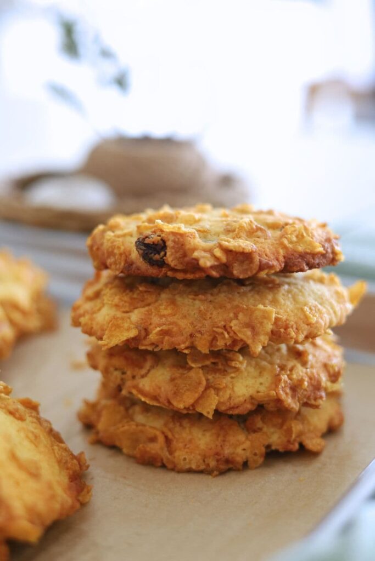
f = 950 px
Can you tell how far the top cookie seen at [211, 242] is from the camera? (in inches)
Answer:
Roughly 9.7in from the viewpoint.
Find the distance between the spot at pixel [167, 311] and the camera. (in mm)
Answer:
That's 253mm.
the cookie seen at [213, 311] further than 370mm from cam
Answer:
Nope
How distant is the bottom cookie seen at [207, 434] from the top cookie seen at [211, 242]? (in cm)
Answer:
Somewhere around 5.4cm.
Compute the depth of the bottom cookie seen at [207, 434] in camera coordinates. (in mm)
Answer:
Depth: 260mm.
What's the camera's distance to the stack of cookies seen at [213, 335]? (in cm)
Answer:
I'd estimate 24.7cm.
